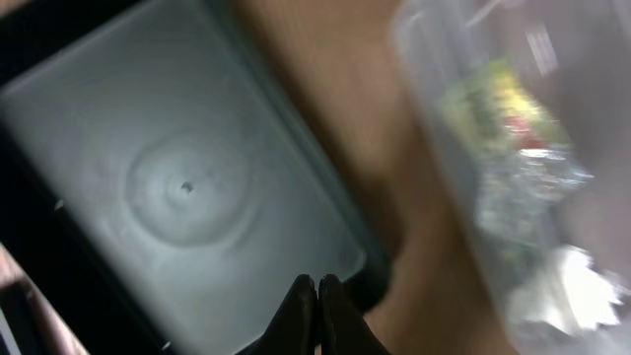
At what distance from the camera does the spot at pixel (x=267, y=123) appear, in cm? Digits only.
24.0
What distance is there between the spot at pixel (x=267, y=123) and the spot at pixel (x=280, y=274), in cm? Digits only.
11.5
Tell me the distance between the spot at pixel (x=444, y=77) and the spot at pixel (x=466, y=153). [cm] Digits only.
6.3
Could you estimate how far the spot at pixel (x=379, y=300) is from the camera, in cm? Digits only.
25.4
What depth would a depth sensor at the camera report for the spot at pixel (x=117, y=216), in cm? Digits only.
23.2
How far does the camera sit from the spot at pixel (x=280, y=274), in cm? Digits only.
24.5
